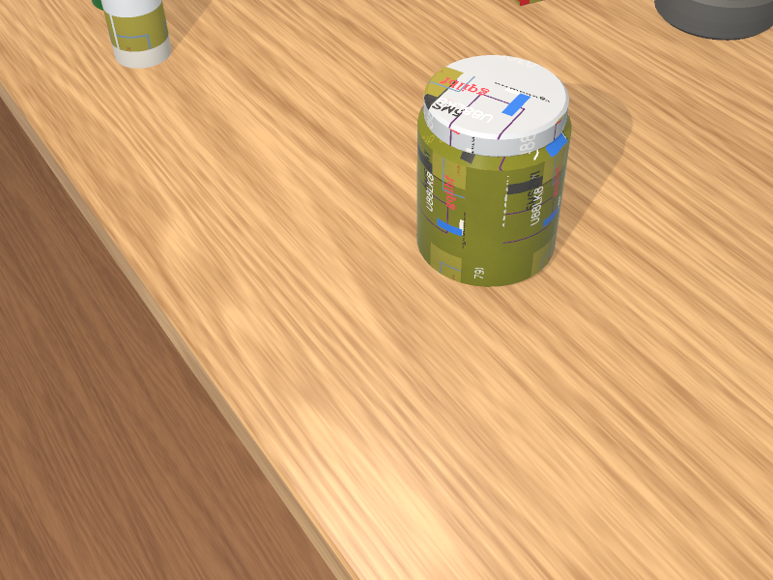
Q1. I wonder if the surface at (507, 102) is further away from the camera than the surface at (720, 31).
A1. No

Q2. Measure the surface at (720, 31) to the jar at (491, 169), straight line. (Unit: cm) Digits only.
A2. 35

Q3. So how far is the surface at (575, 94) from the surface at (532, 96) (cm)? Digits only.
A3. 21

Q4. Next, the distance between the surface at (507, 102) and the surface at (410, 194). (Unit: cm) Digits only.
A4. 14

